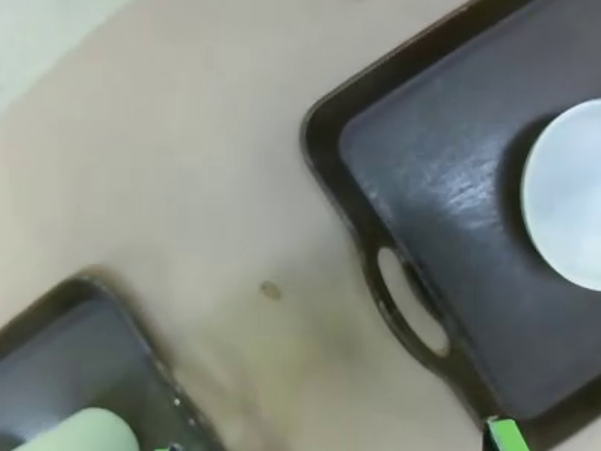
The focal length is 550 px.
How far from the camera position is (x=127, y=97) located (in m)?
0.36

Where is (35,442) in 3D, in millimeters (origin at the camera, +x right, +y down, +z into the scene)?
(-166, 134, 295)

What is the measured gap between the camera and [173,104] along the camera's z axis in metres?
0.36

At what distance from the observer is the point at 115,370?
0.38m

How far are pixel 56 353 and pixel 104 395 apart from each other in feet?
0.16

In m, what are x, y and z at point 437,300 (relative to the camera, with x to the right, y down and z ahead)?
(0.096, 0.052, 0.370)

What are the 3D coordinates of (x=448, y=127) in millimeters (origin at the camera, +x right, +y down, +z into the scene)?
(101, -67, 361)

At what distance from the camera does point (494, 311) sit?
1.216ft

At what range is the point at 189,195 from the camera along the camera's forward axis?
37.0cm

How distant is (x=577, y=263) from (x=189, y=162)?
0.28 metres

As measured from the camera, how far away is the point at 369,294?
1.220ft

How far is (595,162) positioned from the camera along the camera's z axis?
13.50 inches

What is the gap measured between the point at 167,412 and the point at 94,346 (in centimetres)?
7.4

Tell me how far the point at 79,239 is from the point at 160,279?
67 millimetres

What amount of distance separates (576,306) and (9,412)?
44.7cm

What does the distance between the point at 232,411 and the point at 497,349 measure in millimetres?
199

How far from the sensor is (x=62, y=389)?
375 mm

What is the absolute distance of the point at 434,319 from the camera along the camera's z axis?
0.37 meters
